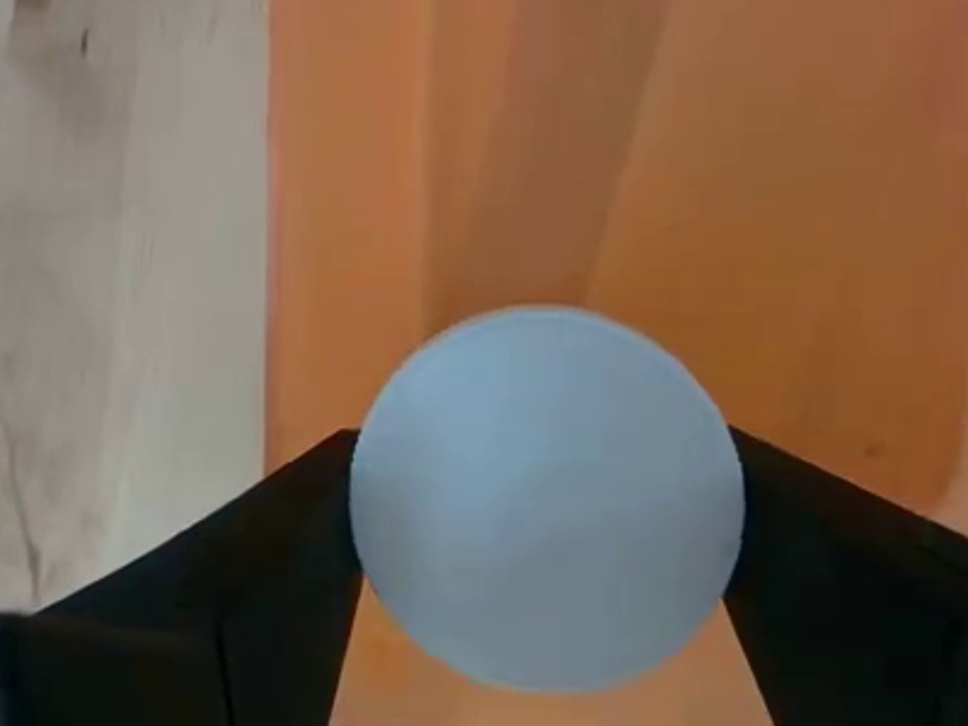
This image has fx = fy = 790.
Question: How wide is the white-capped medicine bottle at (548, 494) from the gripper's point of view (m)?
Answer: ~0.045 m

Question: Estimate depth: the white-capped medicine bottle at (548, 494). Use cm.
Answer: ~8.7 cm

